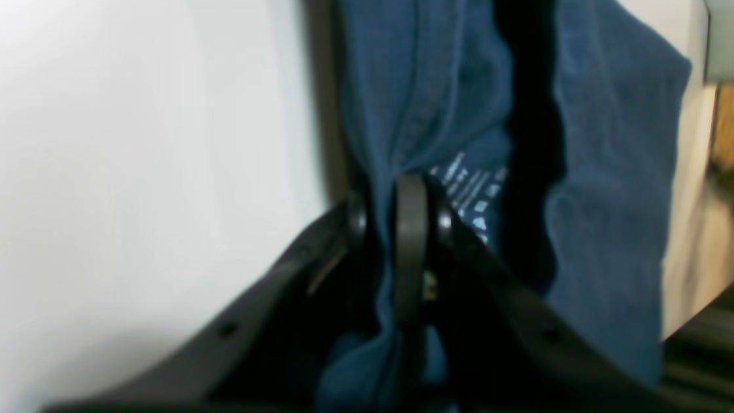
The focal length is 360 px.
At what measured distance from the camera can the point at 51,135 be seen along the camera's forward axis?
0.325 feet

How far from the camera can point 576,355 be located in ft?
0.190

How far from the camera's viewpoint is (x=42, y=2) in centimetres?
9.6

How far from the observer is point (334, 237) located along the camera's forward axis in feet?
0.309

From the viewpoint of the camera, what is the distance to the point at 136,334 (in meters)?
0.114

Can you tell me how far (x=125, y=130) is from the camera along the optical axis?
0.355 ft

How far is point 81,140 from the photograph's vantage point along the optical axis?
0.337 feet

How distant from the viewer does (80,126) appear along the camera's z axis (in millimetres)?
102

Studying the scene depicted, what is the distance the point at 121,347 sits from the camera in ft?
0.366
